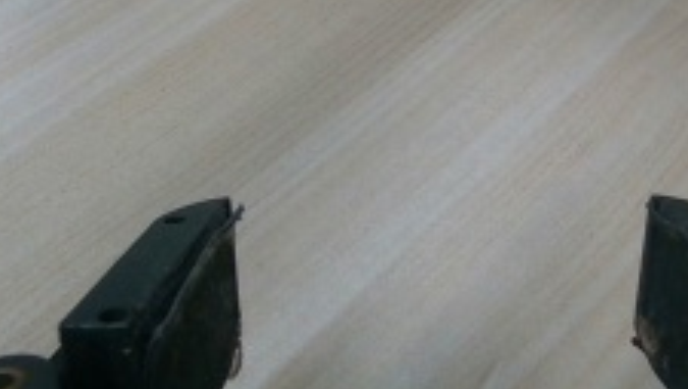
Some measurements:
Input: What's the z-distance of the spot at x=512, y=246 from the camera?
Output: I'd estimate 138 mm.
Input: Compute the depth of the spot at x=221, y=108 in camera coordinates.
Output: Roughly 160 mm.
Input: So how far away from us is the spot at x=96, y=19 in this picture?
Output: I'd estimate 176 mm.
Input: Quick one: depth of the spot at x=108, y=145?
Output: About 156 mm from the camera.
